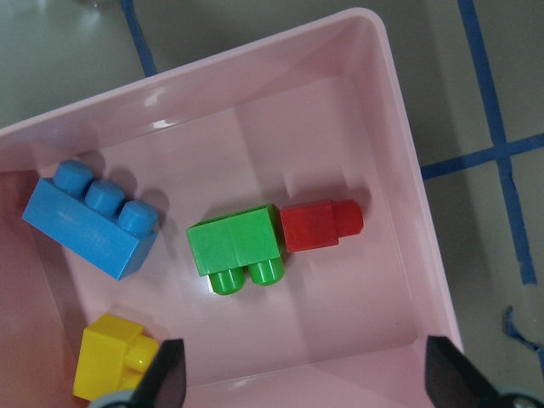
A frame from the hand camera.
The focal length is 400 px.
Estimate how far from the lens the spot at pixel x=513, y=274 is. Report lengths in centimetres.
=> 30.1 cm
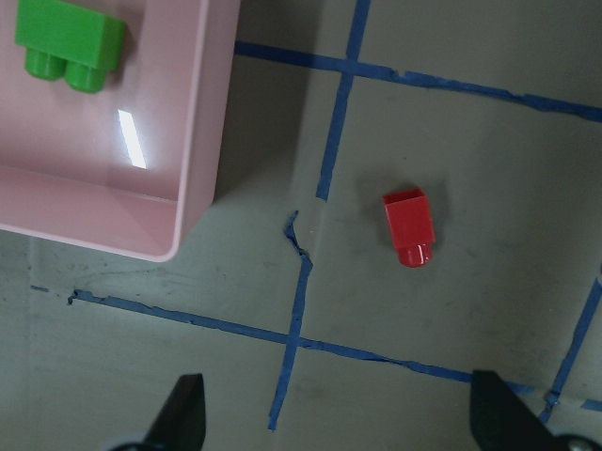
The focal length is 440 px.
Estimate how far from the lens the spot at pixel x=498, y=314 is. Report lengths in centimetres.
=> 37.3 cm
